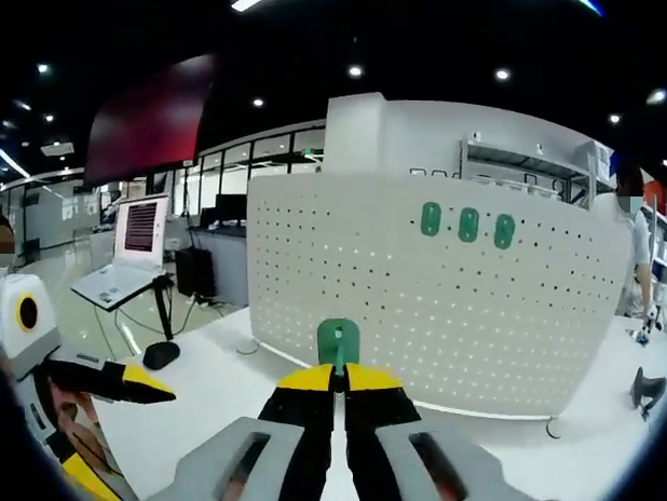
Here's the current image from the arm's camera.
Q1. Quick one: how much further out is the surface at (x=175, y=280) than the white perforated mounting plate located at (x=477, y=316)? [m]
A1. around 2.428 m

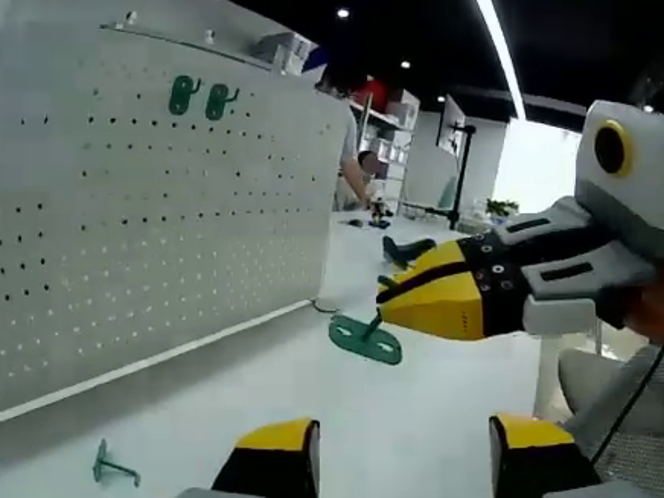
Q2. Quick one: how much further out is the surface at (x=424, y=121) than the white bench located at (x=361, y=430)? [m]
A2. around 5.212 m

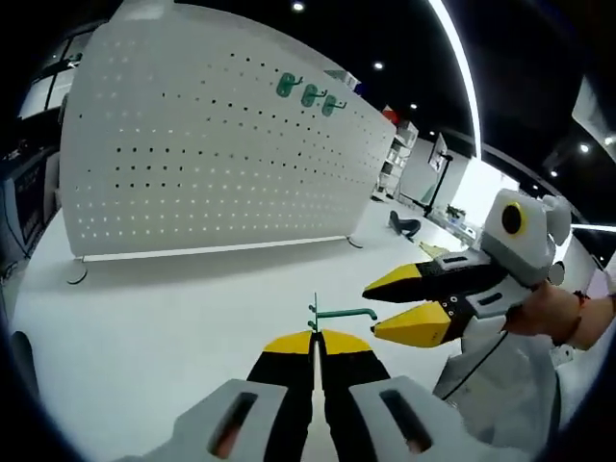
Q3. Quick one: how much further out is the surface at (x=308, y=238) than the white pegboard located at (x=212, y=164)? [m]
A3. around 0.242 m

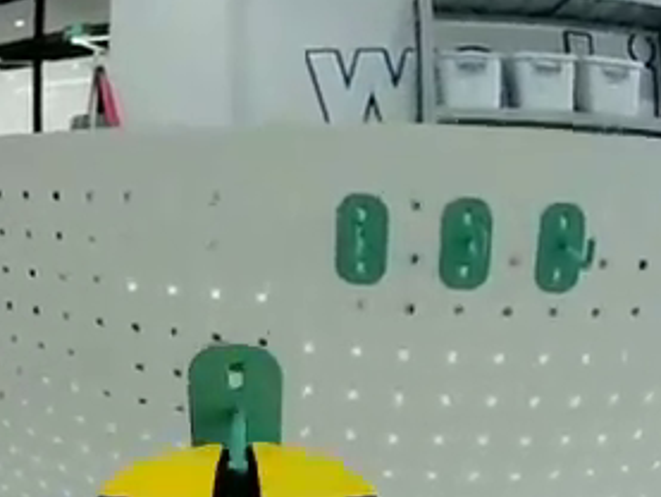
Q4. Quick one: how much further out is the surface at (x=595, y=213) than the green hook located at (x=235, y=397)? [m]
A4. around 0.102 m

